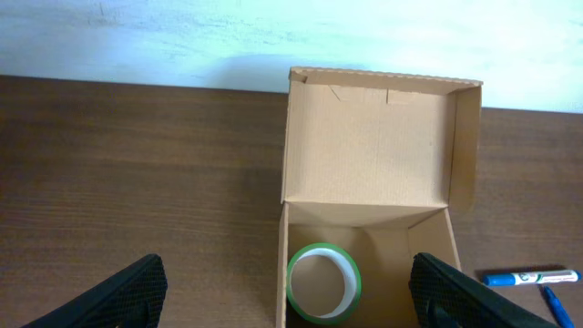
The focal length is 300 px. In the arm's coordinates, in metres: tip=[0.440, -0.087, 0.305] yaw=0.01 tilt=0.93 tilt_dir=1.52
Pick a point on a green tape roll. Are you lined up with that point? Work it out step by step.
Green tape roll: pixel (324, 250)
Going straight down, the gripper lands at: (270, 302)
Gap right in the image ≈ 0.063 m
Gap up in the image ≈ 0.058 m
Image right, in the arm's axes = (cos(yaw), sin(yaw)) = (cos(0.01), sin(0.01)) = (1.000, 0.010)
Image up, in the arm's axes = (-sin(yaw), cos(yaw)) = (-0.010, 1.000)
Move = gap right · image right + gap up · image up = 0.063 · (1.000, 0.010) + 0.058 · (-0.010, 1.000) = (0.062, 0.059) m
Target = tip + move = (0.440, -0.087) + (0.062, 0.059) = (0.502, -0.028) m
Distance to move = √(0.062² + 0.059²) = 0.086 m
Lined up (within 0.02 m)? 0.086 ≥ 0.02, so no
